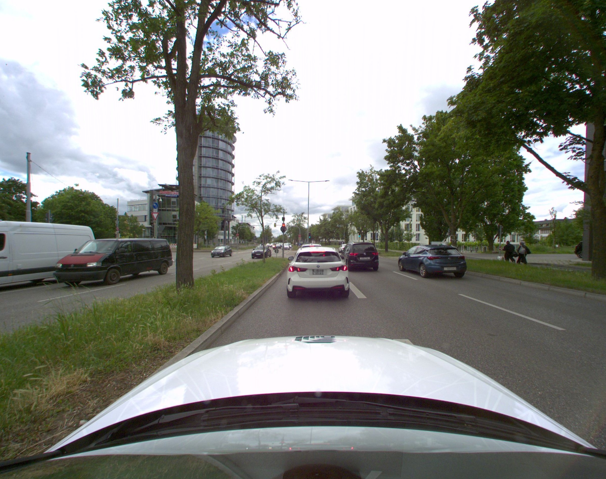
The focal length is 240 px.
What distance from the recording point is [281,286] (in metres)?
9.06

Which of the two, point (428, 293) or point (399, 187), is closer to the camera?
point (428, 293)

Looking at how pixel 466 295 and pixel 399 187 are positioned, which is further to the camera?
pixel 399 187

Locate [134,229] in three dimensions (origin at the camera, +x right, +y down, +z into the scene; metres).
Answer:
(-34.58, -2.04, 51.57)

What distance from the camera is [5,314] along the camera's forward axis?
584 cm

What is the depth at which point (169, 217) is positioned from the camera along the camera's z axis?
66685 millimetres

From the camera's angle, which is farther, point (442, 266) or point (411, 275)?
point (411, 275)

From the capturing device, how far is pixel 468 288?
26.1 feet

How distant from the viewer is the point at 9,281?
9.32 m

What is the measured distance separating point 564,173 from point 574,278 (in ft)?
12.9

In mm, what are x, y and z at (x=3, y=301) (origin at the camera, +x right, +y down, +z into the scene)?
(-8755, 1783, 7476)

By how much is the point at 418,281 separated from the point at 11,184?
88.4m

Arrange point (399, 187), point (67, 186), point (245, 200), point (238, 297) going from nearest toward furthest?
point (238, 297) → point (245, 200) → point (399, 187) → point (67, 186)

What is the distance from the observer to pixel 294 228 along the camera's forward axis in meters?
66.6

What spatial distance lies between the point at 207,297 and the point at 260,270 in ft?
21.2

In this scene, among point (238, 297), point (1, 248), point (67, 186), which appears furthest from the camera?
point (67, 186)

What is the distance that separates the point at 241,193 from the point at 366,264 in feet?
30.0

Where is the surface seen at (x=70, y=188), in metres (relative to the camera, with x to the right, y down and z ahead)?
(-49.06, -10.46, 53.64)

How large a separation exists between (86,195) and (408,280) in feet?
209

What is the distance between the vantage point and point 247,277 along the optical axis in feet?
31.6

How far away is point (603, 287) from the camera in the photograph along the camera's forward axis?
250 inches

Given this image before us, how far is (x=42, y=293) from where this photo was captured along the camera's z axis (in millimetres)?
8449

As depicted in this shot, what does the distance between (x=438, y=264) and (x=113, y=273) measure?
13218 millimetres
